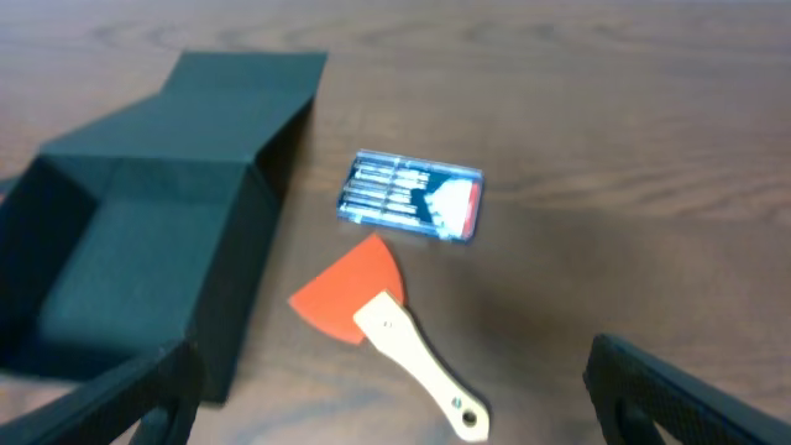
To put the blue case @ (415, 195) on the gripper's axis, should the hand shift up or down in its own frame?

down

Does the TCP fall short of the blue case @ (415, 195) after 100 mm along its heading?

yes

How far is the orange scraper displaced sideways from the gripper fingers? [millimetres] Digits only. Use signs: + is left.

36

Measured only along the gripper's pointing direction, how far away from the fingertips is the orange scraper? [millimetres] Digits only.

205

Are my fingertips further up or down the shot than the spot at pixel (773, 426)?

up

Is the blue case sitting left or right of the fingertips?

right

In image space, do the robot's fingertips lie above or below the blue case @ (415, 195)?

below

